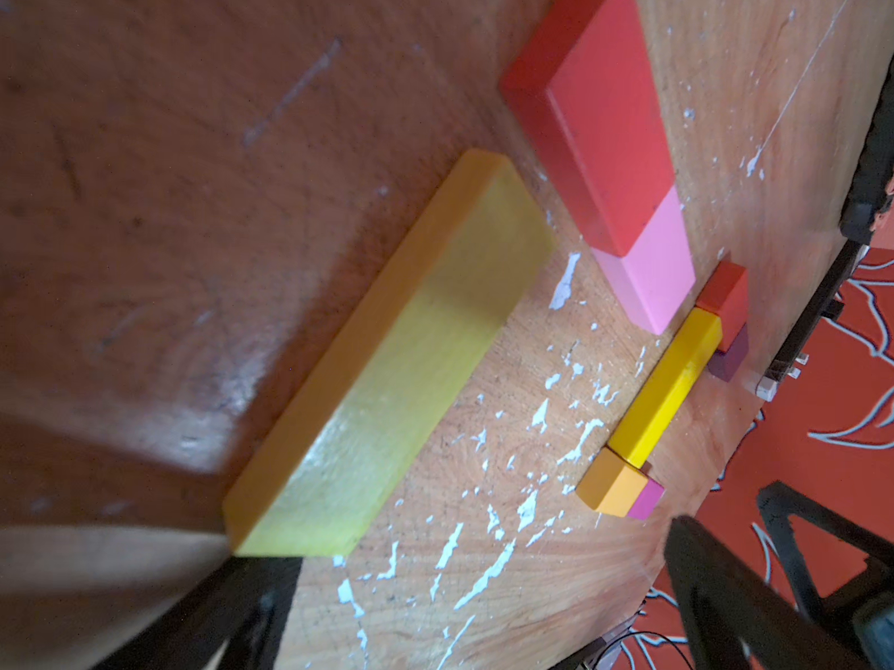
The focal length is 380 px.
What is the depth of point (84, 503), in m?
0.064
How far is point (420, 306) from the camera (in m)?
0.077
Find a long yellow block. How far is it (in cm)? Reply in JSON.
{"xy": [391, 365], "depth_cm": 7.8}
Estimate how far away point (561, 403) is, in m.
0.161
